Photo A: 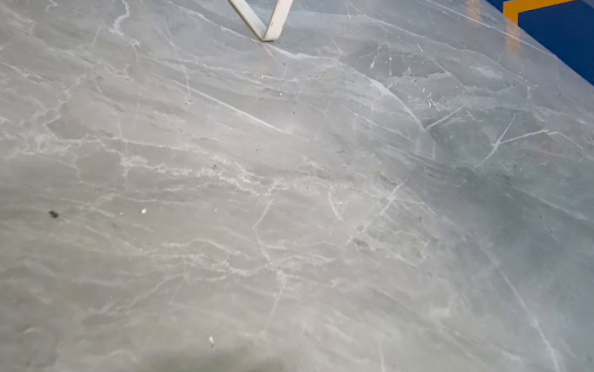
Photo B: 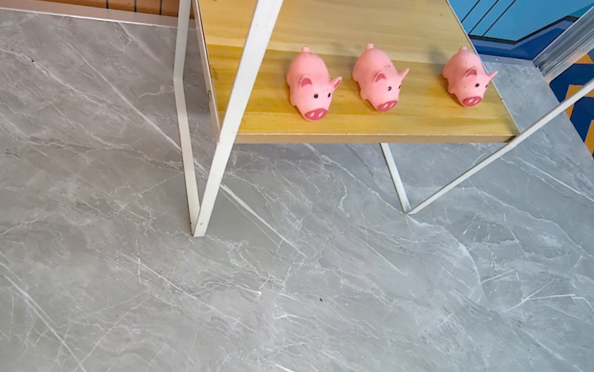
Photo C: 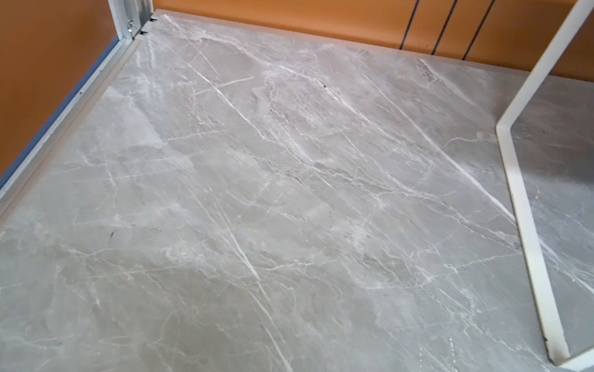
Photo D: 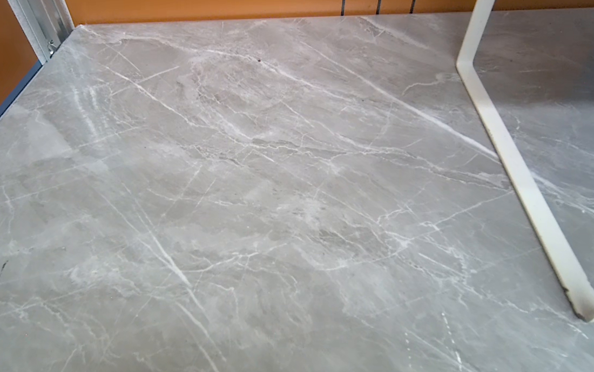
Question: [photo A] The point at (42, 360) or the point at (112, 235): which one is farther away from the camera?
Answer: The point at (112, 235)

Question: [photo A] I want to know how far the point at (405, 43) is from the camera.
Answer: 34.4 cm

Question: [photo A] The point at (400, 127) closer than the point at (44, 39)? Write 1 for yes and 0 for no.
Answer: 0

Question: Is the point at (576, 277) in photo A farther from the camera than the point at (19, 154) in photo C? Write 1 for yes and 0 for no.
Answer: 0

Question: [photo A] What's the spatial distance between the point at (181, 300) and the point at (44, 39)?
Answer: 14.0 cm

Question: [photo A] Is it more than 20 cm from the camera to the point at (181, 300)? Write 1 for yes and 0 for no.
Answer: 0

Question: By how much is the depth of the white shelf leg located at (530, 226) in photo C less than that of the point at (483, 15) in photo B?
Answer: 42.3 cm

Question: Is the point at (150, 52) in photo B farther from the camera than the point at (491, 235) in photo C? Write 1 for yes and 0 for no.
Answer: 1

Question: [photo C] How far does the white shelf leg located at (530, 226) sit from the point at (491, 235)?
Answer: 3.2 cm

